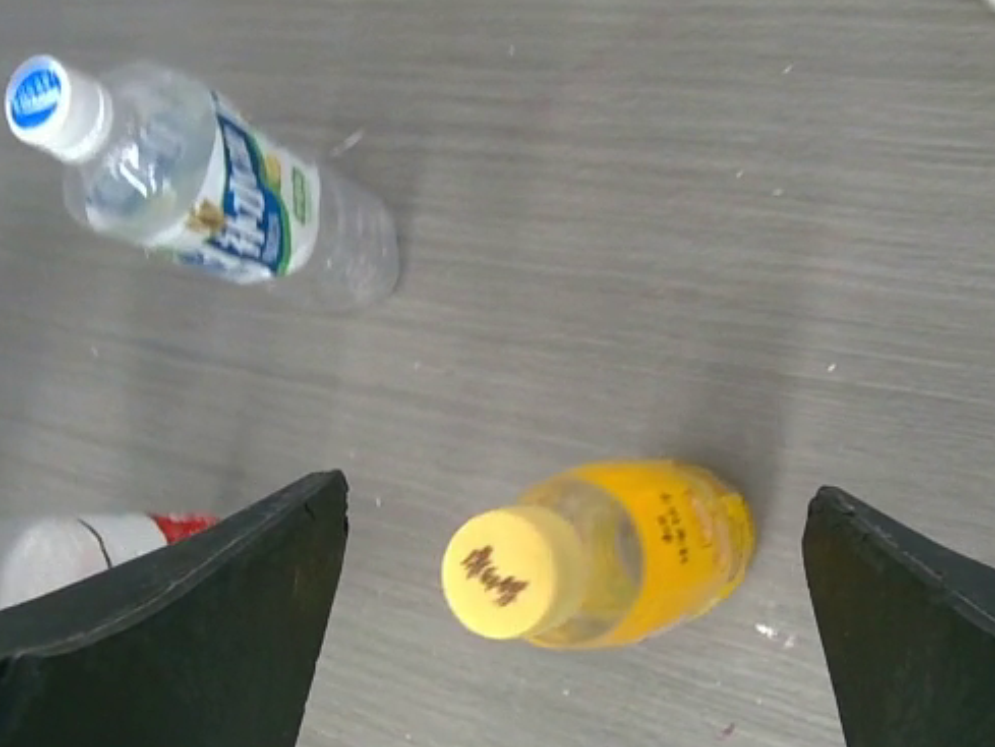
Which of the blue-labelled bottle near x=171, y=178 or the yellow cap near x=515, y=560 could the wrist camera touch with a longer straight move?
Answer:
the blue-labelled bottle
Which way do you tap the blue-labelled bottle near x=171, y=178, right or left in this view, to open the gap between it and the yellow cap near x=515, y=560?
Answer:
left
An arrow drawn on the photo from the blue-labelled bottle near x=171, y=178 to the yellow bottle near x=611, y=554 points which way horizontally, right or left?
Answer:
right
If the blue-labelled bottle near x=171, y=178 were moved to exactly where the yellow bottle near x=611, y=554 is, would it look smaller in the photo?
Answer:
no
